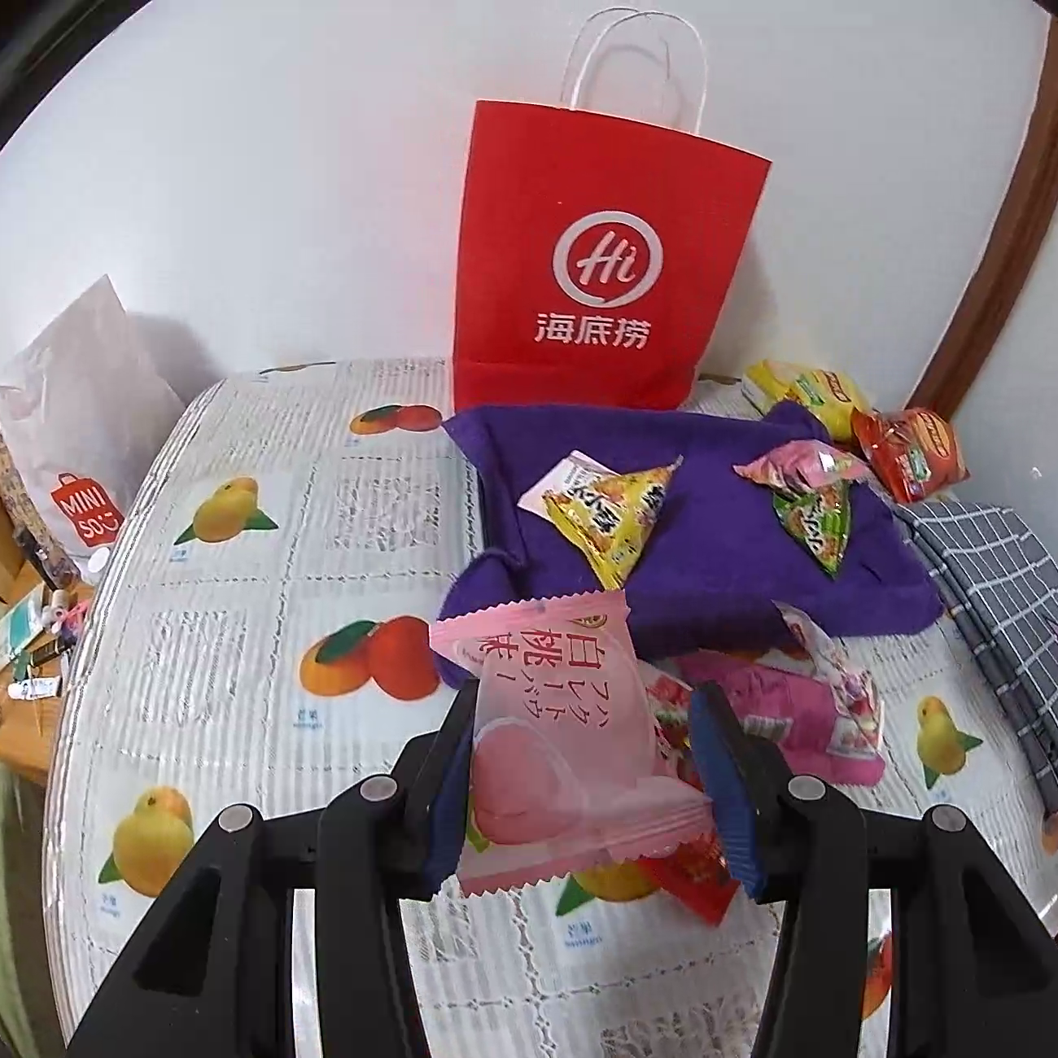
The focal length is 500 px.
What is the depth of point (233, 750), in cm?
20.2
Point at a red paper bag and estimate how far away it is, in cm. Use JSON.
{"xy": [608, 261], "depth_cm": 33.5}
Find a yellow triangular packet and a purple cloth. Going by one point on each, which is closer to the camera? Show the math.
Yellow triangular packet: at (612, 509), depth ≈ 30.9 cm
Purple cloth: at (706, 538), depth ≈ 36.7 cm
Depths: 30.9 < 36.7
Answer: yellow triangular packet
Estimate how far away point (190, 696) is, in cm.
21.2
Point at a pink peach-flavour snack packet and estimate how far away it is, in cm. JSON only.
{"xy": [567, 733], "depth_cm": 10.0}
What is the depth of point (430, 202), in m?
0.356
